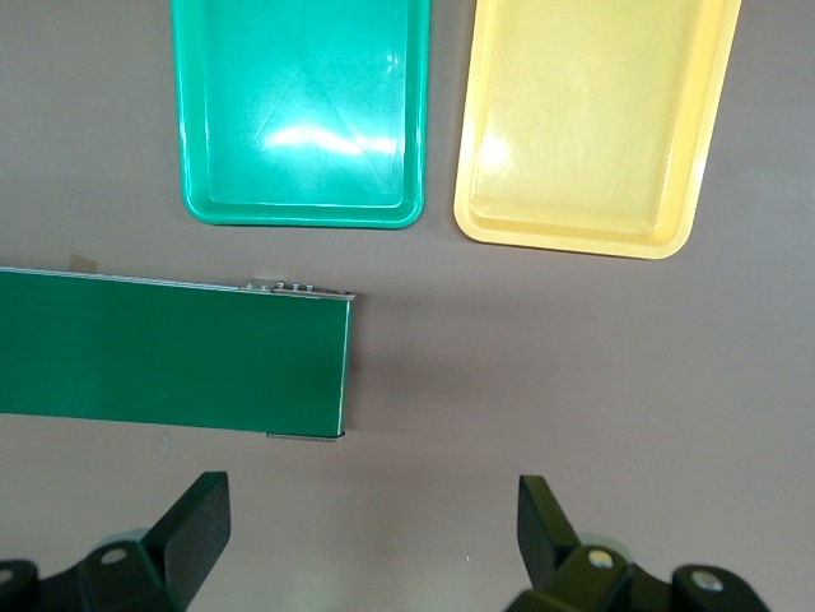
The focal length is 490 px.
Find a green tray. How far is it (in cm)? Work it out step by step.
Pixel: (307, 211)
Endpoints: (177, 114), (425, 114)
Apparent size = 425 − 177 = 248 px
Physical size ≈ 25.4 cm
Distance from the camera = focal length × physical size / apparent size = 490 × 25.4 / 248 = 50.2 cm
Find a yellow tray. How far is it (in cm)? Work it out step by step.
Pixel: (586, 235)
Endpoints: (464, 106), (710, 131)
Apparent size = √((710 − 464)² + (131 − 106)²) = 247 px
Physical size ≈ 26.4 cm
Distance from the camera = focal length × physical size / apparent size = 490 × 26.4 / 247 = 52.4 cm
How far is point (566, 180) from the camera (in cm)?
54.9
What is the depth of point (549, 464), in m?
0.62
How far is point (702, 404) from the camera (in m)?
0.61
